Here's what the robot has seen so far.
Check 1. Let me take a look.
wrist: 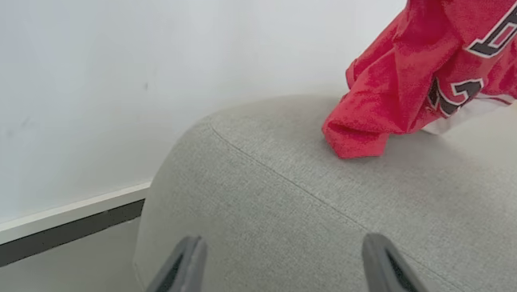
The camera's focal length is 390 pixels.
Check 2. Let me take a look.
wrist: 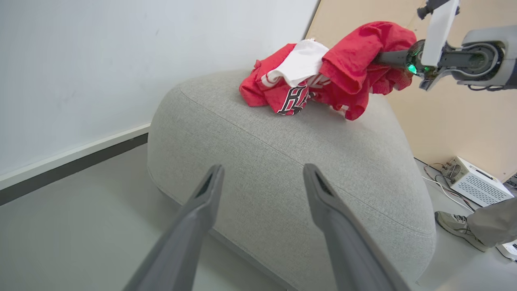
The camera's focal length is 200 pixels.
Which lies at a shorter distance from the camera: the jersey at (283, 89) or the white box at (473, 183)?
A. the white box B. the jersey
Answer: B. the jersey
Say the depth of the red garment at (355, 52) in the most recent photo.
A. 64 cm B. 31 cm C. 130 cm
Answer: B. 31 cm
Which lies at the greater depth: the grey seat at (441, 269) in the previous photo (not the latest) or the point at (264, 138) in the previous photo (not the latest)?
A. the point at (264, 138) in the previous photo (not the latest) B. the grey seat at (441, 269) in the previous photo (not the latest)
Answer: A. the point at (264, 138) in the previous photo (not the latest)
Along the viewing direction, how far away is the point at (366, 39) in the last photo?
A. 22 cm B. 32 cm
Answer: B. 32 cm
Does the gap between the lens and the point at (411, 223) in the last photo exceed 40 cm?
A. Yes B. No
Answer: B. No
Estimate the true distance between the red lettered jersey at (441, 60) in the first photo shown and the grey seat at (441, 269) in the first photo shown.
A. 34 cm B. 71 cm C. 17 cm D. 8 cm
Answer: C. 17 cm
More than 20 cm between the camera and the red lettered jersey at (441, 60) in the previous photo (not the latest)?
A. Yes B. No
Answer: A. Yes
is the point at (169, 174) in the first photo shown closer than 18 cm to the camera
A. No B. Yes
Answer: A. No
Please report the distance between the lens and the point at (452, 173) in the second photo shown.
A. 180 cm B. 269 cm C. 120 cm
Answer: C. 120 cm
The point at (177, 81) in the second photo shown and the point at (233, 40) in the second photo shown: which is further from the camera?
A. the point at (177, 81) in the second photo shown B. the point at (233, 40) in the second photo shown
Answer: B. the point at (233, 40) in the second photo shown
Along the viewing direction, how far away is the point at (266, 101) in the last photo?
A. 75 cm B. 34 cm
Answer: B. 34 cm
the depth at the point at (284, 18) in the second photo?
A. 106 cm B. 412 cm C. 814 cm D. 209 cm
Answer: A. 106 cm
